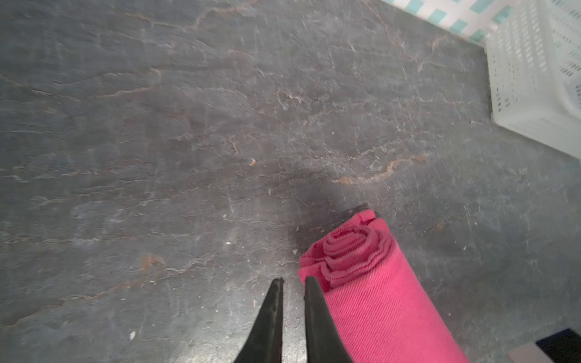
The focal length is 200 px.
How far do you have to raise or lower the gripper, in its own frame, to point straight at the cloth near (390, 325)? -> down 7.6 centimetres
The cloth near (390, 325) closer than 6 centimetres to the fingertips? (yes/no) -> no
